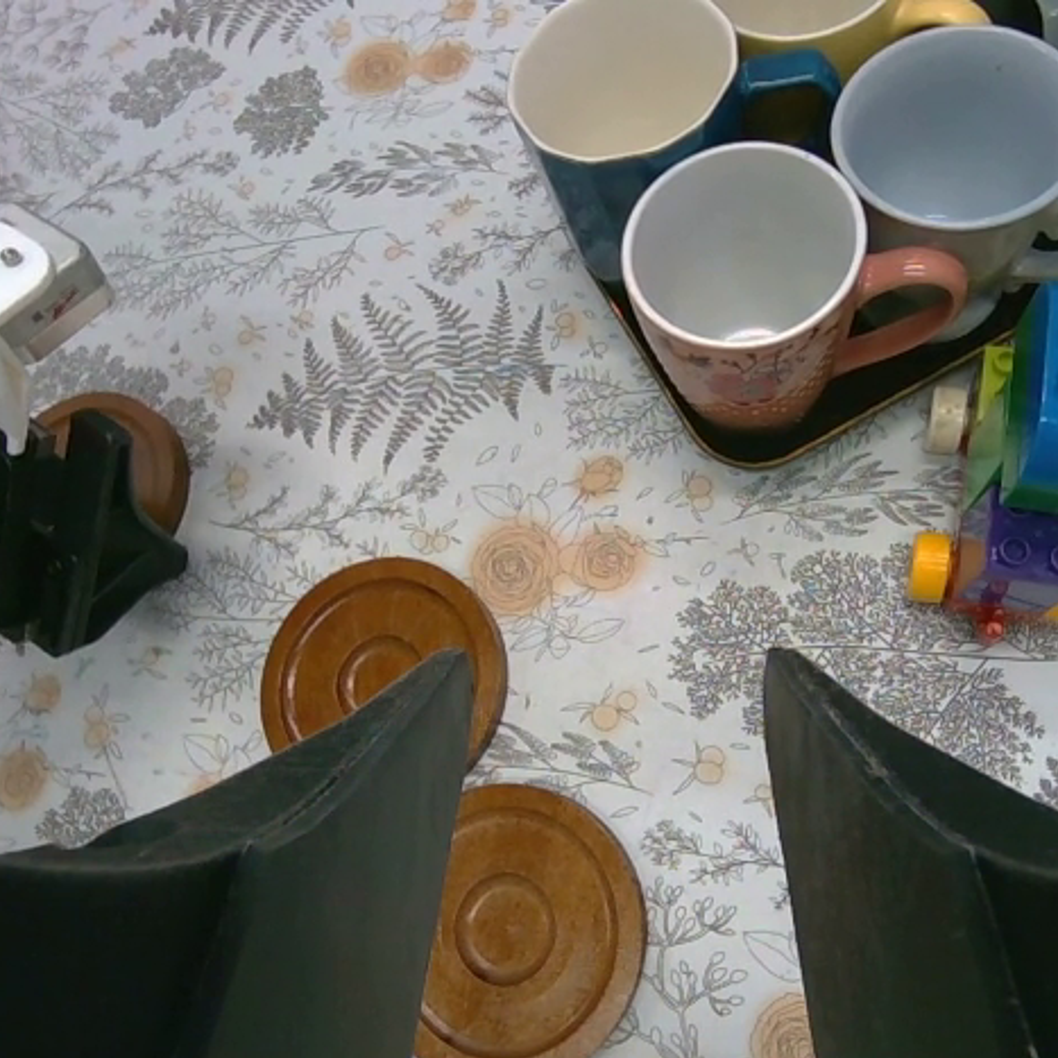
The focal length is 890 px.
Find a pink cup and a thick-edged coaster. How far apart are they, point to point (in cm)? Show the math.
Pink cup: pixel (751, 272), depth ≈ 33.6 cm
Thick-edged coaster: pixel (379, 617), depth ≈ 39.0 cm
Gap in the image plane ≈ 20.5 cm
Depth gap = 39.0 - 33.6 = 5.4 cm
Distance = sqrt(gap in the image plane^2 + depth gap^2) = sqrt(20.5^2 + 5.4^2) = 21.2 cm
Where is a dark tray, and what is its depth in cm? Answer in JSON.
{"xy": [866, 390], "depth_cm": 35.9}
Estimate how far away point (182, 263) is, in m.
0.483
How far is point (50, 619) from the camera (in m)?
0.342
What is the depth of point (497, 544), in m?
0.397
